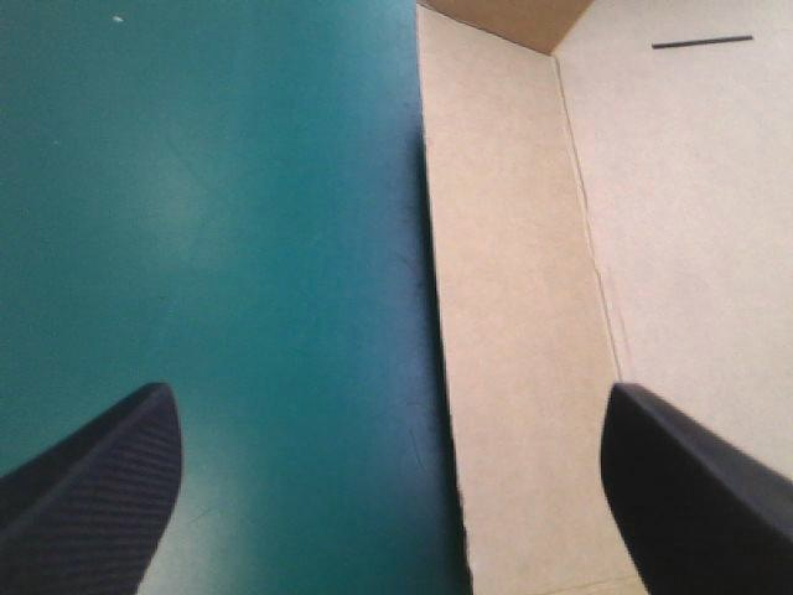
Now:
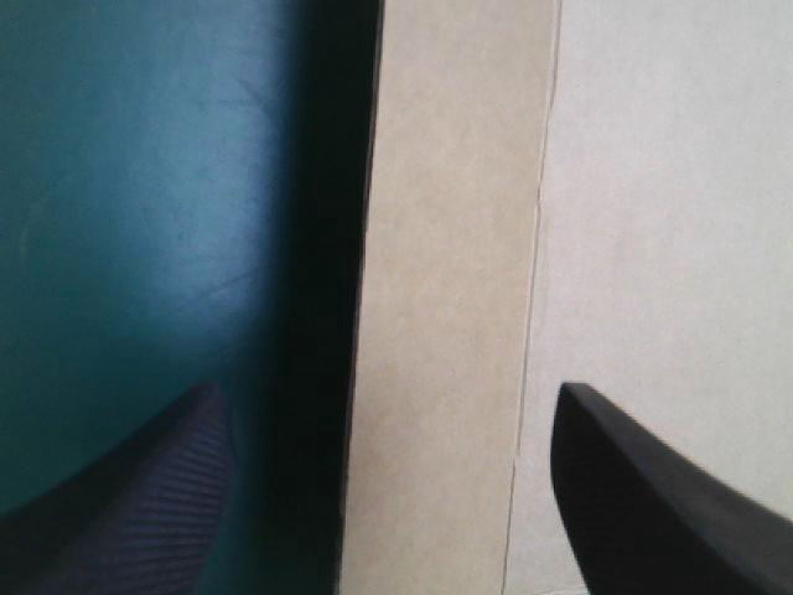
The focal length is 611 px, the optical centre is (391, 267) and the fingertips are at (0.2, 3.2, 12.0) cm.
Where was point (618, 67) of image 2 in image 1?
[634, 172]
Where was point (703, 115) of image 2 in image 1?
[724, 180]
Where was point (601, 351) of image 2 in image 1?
[692, 365]
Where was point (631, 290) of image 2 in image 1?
[703, 315]
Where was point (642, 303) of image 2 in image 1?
[718, 322]
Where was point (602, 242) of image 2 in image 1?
[662, 285]
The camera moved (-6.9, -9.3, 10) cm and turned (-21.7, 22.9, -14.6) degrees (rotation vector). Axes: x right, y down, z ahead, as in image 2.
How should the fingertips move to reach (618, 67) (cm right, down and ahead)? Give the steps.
Match in image 1: (634, 172)
Lens distortion: small
With the camera's turn undone = (634, 172) rotated by (21.7, -22.9, 14.6) degrees = (438, -34)
Shift in x = 438 - 618 = -180 px
Pixels from centre = 438 - 391 = 47 px
Depth = (focal length * move right - pixels from centre * move ahead) / shift = (611 * (-6.9) - 47 * 10) / (-180) = (-4215.9 - 470) / (-180) = -4685.9 / (-180) = 26.0 cm
Right of the camera: about 9.6 cm
Down from the camera: about -8.4 cm
Offset = (right, down, depth) - fingertips = (9.6, -8.4, 26.0) - (0.2, 3.2, 12.0) = (9.4, -11.6, 14.0) cm
Between the fingers? no
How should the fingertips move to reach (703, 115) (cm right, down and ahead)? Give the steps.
Match in image 1: (724, 180)
Lens distortion: small
With the camera's turn undone = (724, 180) rotated by (21.7, -22.9, 14.6) degrees = (509, 7)
Shift in x = 509 - 703 = -194 px
Pixels from centre = 509 - 391 = 118 px
Depth = (focal length * move right - pixels from centre * move ahead) / shift = (611 * (-6.9) - 118 * 10) / (-194) = (-4215.9 - 1180) / (-194) = -5395.9 / (-194) = 27.8 cm
Right of the camera: about 14.0 cm
Down from the camera: about -6.8 cm
Offset = (right, down, depth) - fingertips = (14.0, -6.8, 27.8) - (0.2, 3.2, 12.0) = (13.8, -10.0, 15.8) cm
Between the fingers? no
